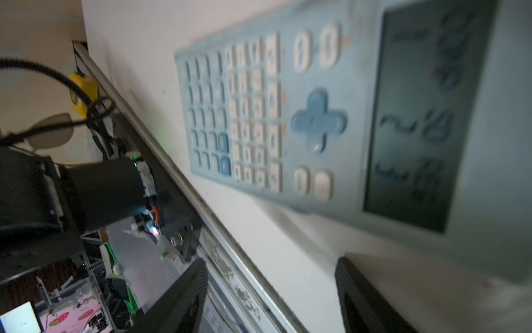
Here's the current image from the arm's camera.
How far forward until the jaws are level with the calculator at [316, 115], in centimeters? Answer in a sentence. Counting only the direction the gripper points, the calculator at [316, 115] is ahead of the jaw tips by 1.2cm.
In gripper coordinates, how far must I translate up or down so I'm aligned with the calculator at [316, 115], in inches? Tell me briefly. Move 2.8in up.
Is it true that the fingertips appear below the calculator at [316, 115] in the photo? Yes.
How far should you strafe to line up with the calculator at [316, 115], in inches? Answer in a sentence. Taken left-right from the claw, the calculator at [316, 115] is located 0.7in to the right.
